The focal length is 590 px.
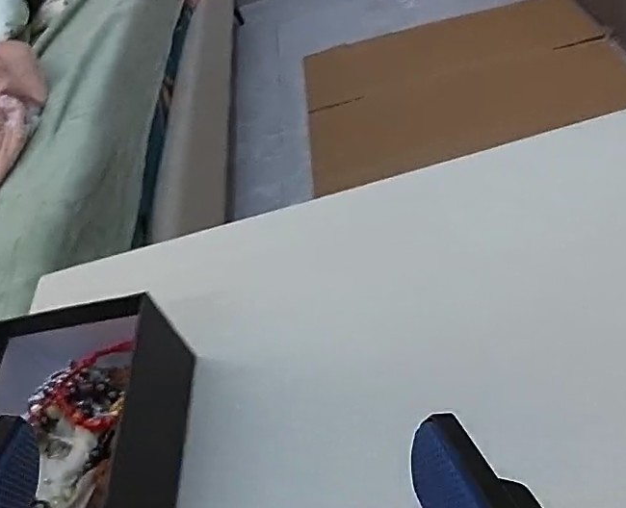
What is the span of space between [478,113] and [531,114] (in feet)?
0.338

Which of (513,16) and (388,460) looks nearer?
(388,460)

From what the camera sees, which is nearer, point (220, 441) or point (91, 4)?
point (220, 441)

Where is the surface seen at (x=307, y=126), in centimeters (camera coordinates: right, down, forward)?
(-0.7, -26.4, 121.7)

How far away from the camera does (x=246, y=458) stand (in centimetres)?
27.2

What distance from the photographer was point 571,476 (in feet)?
0.716

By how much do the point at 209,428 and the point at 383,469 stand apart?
0.306 feet

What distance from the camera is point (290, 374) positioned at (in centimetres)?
29.6

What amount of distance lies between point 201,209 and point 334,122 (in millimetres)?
471

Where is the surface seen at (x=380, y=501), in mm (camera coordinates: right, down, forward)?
(32, 106, 239)

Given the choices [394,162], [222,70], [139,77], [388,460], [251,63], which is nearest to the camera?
[388,460]

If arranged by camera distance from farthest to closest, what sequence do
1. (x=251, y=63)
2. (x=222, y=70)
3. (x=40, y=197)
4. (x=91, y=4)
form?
(x=251, y=63), (x=222, y=70), (x=91, y=4), (x=40, y=197)

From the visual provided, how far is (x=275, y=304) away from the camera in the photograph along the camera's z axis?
1.083 ft

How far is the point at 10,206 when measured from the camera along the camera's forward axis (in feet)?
1.678

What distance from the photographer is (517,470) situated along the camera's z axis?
229 mm

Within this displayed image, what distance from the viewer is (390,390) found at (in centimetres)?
27.4

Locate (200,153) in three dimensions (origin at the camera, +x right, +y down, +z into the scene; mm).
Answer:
(-170, -156, 894)

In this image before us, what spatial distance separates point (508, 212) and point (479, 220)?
18 mm

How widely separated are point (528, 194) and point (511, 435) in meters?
0.142

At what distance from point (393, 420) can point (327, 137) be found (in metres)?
0.956

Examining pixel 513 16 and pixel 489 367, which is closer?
pixel 489 367

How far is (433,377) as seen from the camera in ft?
0.890

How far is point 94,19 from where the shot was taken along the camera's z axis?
2.629 ft
